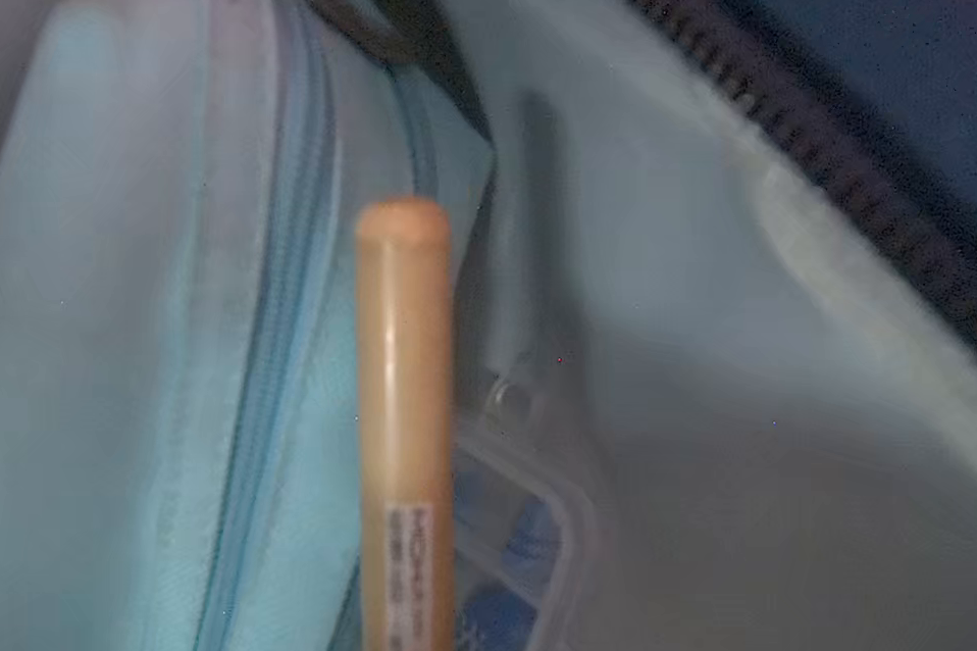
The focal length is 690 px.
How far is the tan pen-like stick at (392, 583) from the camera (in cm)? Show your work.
Actual size ~ 1.1 cm
Edges: (359, 583), (454, 583)
Apparent size = 454 - 359 = 95 px
Distance from the camera = focal length * actual size / apparent size = 690 * 1.1 / 95 = 8.0 cm
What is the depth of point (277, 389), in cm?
10.3
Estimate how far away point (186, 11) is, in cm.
9.7
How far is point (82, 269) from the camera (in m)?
0.10
